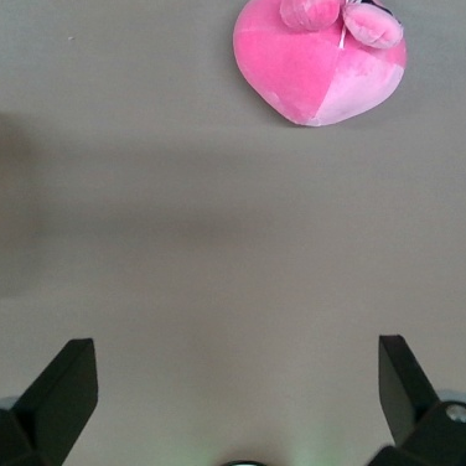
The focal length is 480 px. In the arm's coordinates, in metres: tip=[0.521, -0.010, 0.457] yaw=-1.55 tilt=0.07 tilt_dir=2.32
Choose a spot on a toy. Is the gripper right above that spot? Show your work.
Toy: at (320, 47)
Where the gripper would land: (276, 158)
Gap right in the image ~ 0.047 m
Gap up in the image ~ 0.125 m
Image right, in the arm's axes = (cos(yaw), sin(yaw)) = (cos(-1.55), sin(-1.55)) = (0.021, -1.000)
Image up, in the arm's axes = (-sin(yaw), cos(yaw)) = (1.000, 0.021)
Move = gap right * image right + gap up * image up = 0.047 * (0.021, -1.000) + 0.125 * (1.000, 0.021) = (0.126, -0.044) m
Goal = tip + move = (0.521, -0.010) + (0.126, -0.044) = (0.647, -0.054) m
Length of the move = sqrt(0.126**2 + (-0.044)**2) = 0.133 m
Lined up (within 0.02 m)? 0.133 >= 0.02, so no
